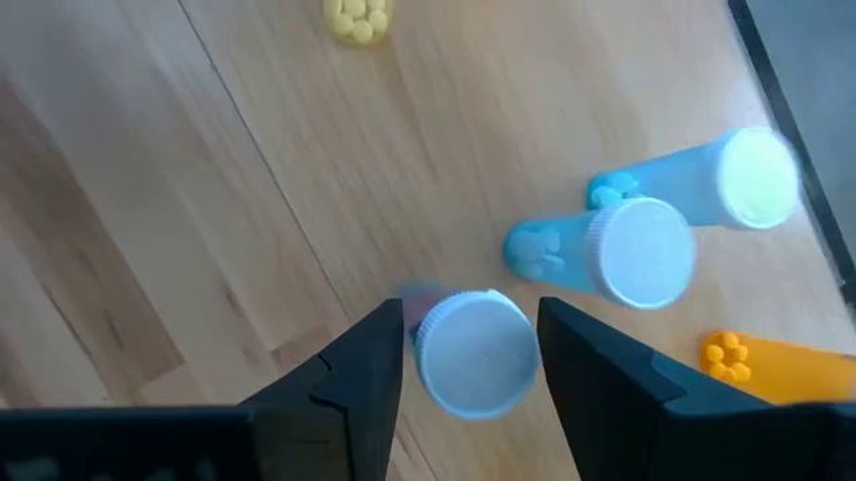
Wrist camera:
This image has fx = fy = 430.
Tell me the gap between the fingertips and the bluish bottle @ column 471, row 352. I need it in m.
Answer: 0.016 metres
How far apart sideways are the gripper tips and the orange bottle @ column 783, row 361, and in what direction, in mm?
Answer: 114 millimetres to the right
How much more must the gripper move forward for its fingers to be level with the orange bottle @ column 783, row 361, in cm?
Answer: 3.4 centimetres
